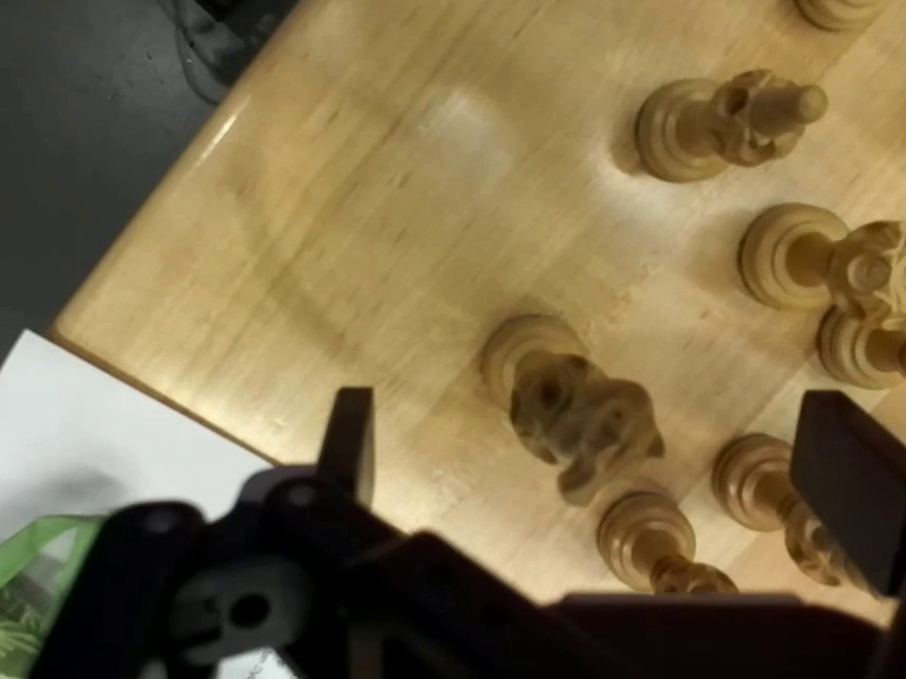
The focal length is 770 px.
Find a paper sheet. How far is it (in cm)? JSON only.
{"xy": [73, 445], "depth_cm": 22.3}
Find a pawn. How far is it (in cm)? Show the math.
Location: (712, 126)
Endpoints: (726, 82), (738, 165)
Apparent size = √((738 − 726)² + (165 − 82)²) = 84 px
Physical size ≈ 1.9 cm
Depth = focal length × physical size / apparent size = 770 × 1.9 / 84 = 17.4 cm
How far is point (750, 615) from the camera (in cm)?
9.2
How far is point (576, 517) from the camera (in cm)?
23.5
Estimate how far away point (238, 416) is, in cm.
22.7
